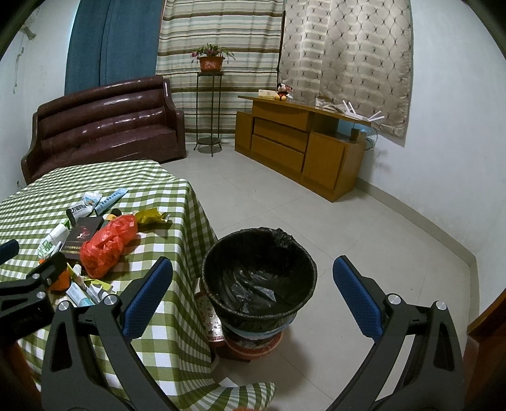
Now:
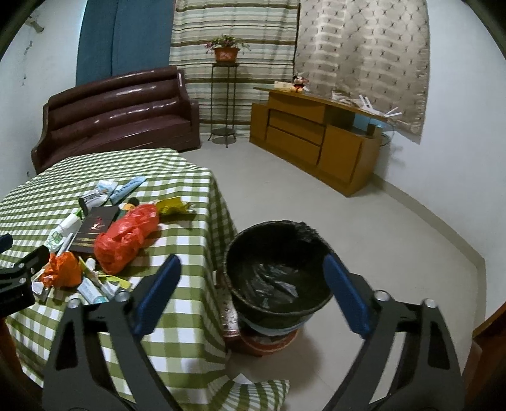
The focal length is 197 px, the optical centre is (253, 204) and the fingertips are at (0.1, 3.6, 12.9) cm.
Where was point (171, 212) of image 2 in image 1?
[149, 222]
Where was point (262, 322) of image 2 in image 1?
[242, 326]
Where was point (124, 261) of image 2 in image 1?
[106, 267]
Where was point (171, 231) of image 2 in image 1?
[149, 239]
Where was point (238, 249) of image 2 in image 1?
[216, 256]
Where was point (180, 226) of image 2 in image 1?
[157, 234]
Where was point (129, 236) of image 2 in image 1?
[109, 244]
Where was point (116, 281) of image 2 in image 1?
[99, 284]
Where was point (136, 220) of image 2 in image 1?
[117, 230]
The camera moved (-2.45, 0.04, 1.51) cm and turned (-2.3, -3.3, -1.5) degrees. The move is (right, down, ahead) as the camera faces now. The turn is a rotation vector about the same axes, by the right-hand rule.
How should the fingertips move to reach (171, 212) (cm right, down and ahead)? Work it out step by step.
In image 1: (149, 222)
Lens distortion: too large to triangulate
Depth by eye ≈ 23.7 cm
Right of the camera ≈ -10.5 cm
Down from the camera ≈ 1.1 cm
Offset = (right, down, depth) - fingertips = (-10.5, 1.1, 23.7) - (0.1, 3.6, 12.9) = (-10.6, -2.5, 10.8) cm
Is that point where the fingertips would close? no
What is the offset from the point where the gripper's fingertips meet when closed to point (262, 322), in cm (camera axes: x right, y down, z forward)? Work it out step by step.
In image 1: (242, 326)
Lens distortion: too large to triangulate
Depth by eye ≈ 29.5 cm
Right of the camera ≈ 1.6 cm
Down from the camera ≈ 20.5 cm
Offset = (right, down, depth) - fingertips = (1.6, 20.5, 29.5) - (0.1, 3.6, 12.9) = (1.5, 16.9, 16.6) cm
Is that point where the fingertips would close? no
